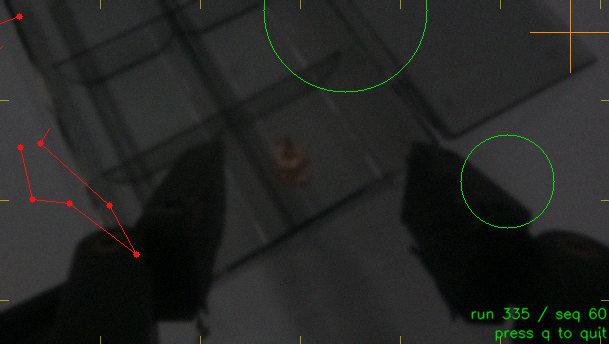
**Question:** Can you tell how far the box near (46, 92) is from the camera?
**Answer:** The box near (46, 92) sits about 14.9 cm away.

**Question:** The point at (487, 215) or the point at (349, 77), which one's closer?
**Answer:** The point at (487, 215) is closest.

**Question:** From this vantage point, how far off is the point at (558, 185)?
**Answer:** Roughly 20.2 cm from the viewpoint.

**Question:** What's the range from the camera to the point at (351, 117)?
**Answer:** Depth: 20.0 cm.

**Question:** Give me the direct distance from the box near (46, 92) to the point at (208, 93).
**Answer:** roughly 7.3 cm

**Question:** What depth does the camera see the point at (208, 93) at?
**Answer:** The depth is 19.7 cm.

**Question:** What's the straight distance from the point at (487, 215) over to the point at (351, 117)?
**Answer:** About 13.3 cm.

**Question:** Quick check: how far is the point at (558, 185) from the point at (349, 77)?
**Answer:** That's roughly 11.5 cm.

